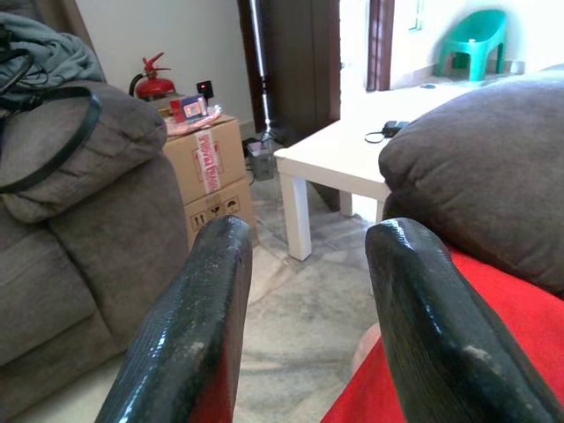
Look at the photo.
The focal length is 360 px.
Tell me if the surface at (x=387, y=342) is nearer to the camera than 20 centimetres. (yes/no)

yes

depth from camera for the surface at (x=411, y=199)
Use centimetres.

40.0 centimetres

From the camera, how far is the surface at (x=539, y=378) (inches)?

2.2 inches

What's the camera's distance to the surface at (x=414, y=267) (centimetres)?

7.3 centimetres

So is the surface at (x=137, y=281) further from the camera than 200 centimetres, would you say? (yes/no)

no

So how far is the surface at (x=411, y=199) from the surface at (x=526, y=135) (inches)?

5.0 inches

